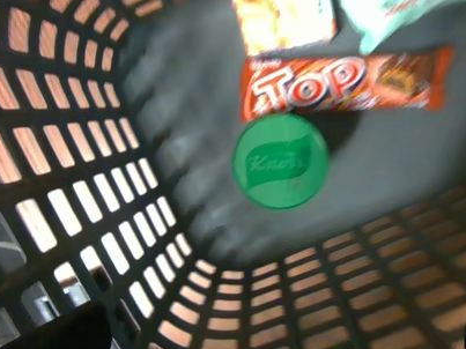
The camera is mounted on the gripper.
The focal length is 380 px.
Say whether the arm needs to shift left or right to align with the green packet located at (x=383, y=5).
right
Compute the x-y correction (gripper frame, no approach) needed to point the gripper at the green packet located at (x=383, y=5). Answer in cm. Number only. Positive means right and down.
(7.6, -7.4)
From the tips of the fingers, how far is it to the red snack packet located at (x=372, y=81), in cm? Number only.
26.1
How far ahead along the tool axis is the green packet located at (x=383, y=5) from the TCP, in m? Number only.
0.251
